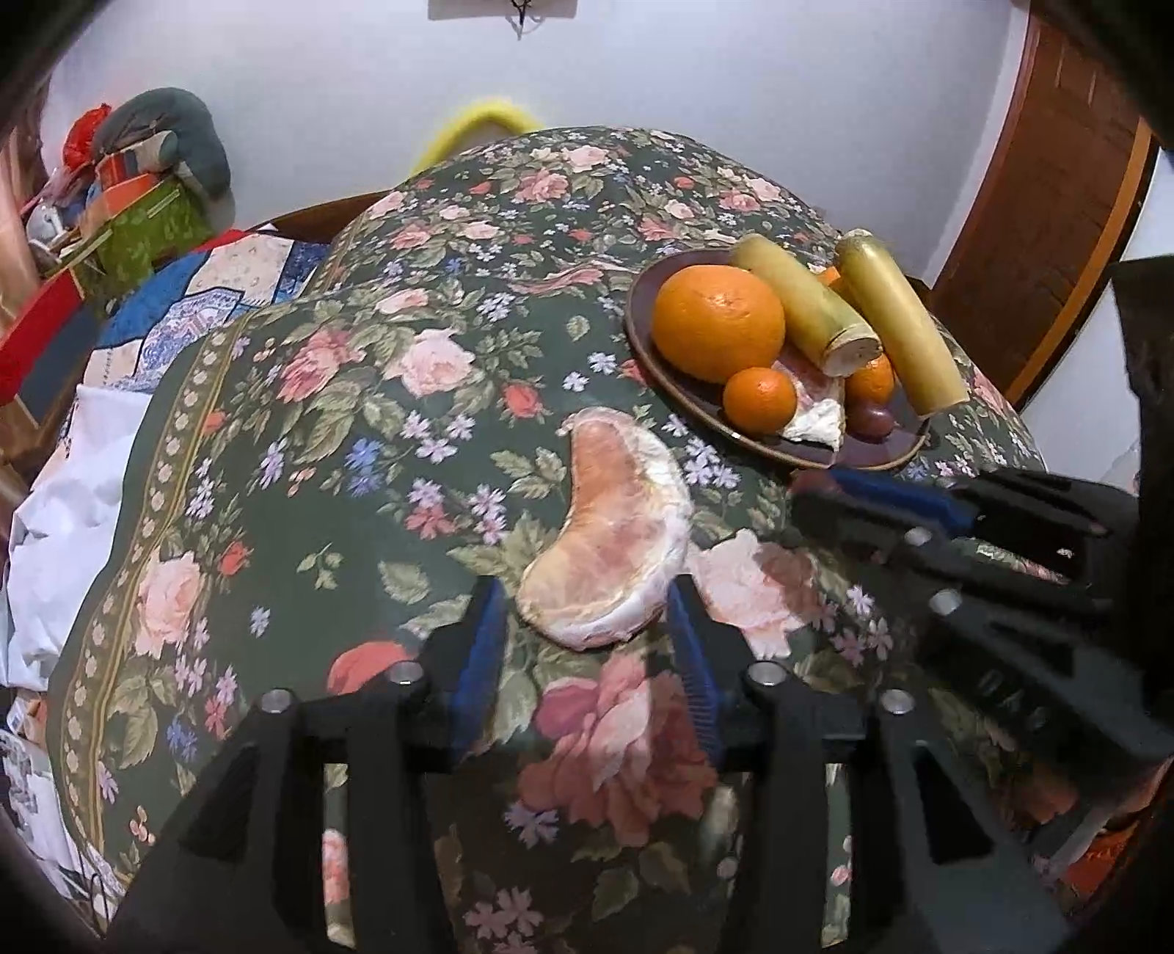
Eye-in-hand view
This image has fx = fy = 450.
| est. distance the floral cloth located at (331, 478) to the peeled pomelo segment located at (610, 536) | 11 cm |
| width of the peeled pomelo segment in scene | 4 cm |
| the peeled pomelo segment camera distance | 14 cm |
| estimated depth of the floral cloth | 15 cm |
